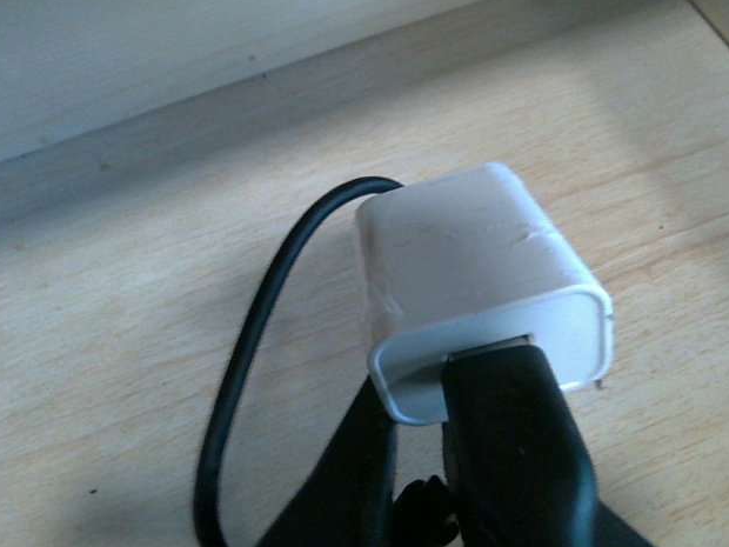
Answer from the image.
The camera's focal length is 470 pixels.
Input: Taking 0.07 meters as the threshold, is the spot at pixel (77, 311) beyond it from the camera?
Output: Yes.
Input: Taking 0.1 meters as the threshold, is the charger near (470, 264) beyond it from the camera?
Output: No.
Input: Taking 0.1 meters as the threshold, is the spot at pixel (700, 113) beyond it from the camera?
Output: Yes.
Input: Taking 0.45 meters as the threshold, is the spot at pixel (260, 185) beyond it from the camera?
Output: No.
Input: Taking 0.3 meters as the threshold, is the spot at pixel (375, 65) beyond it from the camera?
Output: No.
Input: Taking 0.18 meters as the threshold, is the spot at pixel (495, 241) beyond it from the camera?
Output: No.
